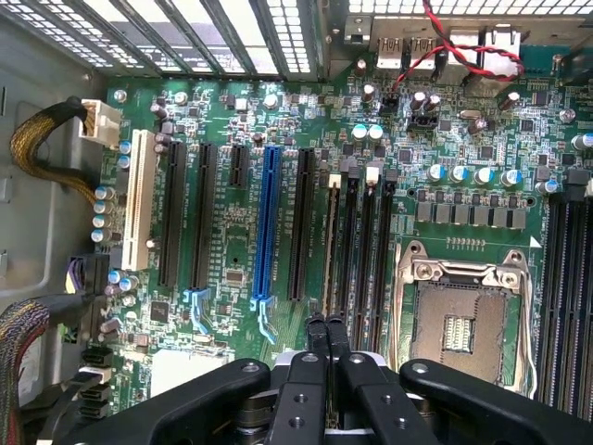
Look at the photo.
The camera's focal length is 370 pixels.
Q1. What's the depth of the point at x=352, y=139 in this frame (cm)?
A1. 22.0

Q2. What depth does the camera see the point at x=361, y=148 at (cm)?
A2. 21.9

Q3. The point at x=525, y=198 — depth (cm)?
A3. 20.7

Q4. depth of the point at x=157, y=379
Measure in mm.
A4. 225

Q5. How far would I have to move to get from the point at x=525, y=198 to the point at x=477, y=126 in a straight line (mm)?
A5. 51

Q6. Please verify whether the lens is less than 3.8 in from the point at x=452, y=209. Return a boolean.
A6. False

